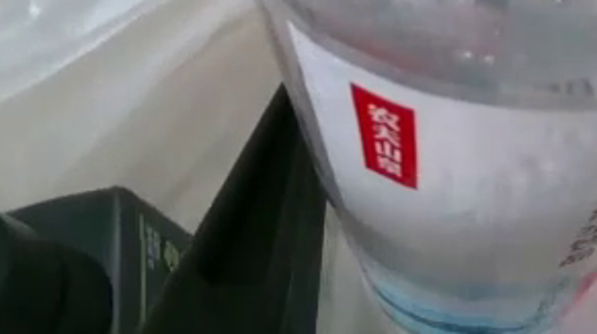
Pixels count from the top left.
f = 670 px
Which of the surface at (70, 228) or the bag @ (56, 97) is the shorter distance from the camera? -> The surface at (70, 228) is in front.
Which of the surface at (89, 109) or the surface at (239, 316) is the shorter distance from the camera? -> The surface at (239, 316) is in front.
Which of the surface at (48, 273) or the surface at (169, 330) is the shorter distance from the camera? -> The surface at (169, 330) is in front.
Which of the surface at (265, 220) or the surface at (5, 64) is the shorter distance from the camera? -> The surface at (265, 220) is in front.
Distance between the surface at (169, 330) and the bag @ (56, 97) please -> I'd say 18.2cm.
